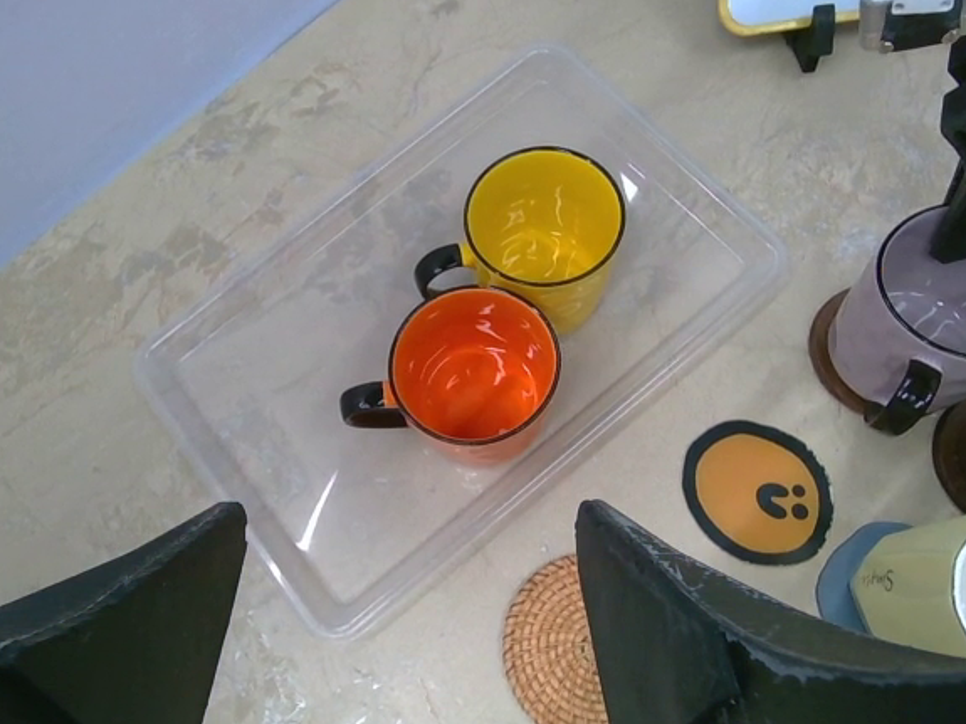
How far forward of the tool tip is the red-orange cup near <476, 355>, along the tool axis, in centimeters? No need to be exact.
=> 22
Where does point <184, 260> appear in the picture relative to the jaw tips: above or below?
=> above
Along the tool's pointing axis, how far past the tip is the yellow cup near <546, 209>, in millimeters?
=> 289
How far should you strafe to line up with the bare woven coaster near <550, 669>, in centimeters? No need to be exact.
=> 7 to the right
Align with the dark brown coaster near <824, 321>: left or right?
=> right
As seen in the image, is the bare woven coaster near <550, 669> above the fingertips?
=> no
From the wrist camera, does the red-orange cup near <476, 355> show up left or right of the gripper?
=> right
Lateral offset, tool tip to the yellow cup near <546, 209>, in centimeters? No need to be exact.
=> 7 to the right
